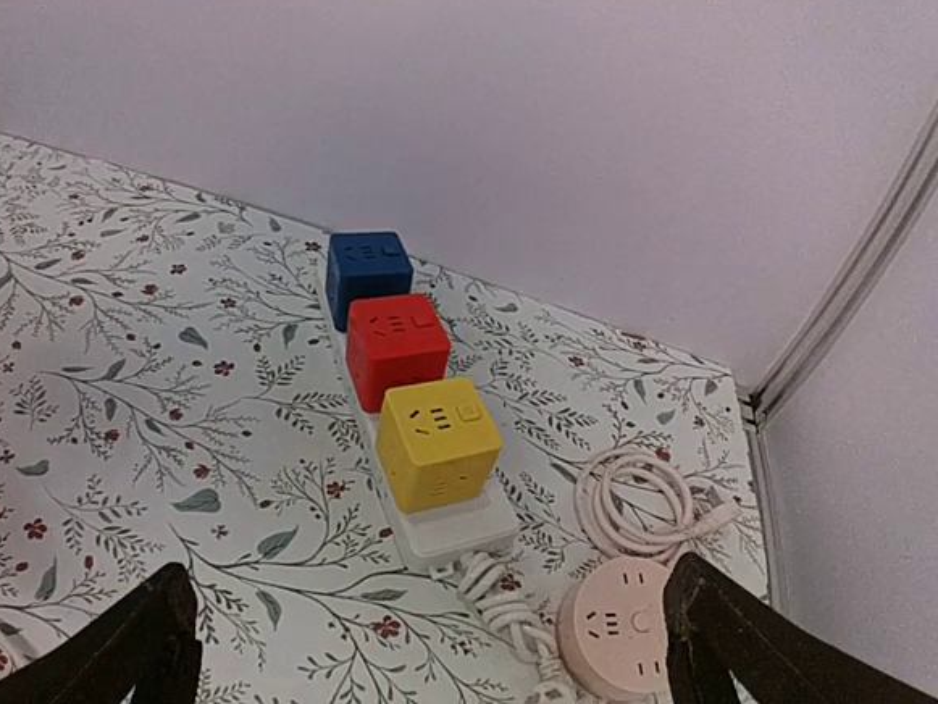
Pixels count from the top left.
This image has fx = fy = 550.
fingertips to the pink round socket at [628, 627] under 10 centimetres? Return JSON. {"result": false}
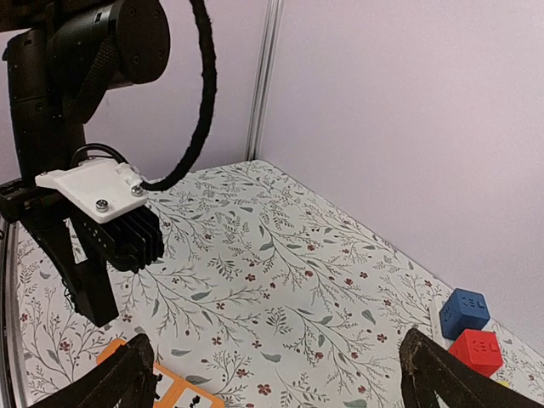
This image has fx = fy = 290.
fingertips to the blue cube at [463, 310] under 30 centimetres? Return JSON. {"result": false}
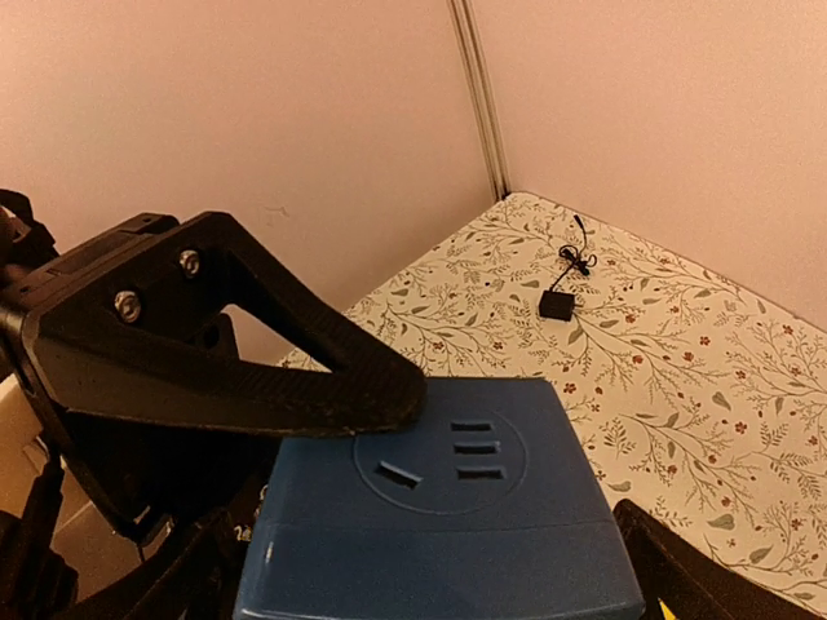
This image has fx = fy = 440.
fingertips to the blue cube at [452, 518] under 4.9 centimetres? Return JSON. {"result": true}
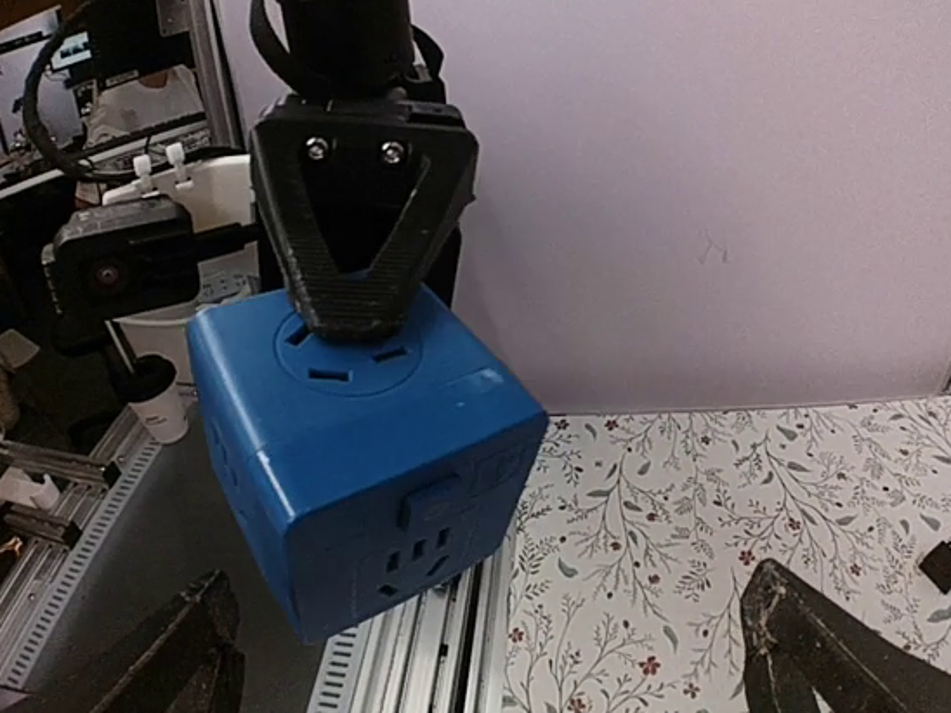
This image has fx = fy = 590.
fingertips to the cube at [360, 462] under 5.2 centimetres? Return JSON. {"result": true}
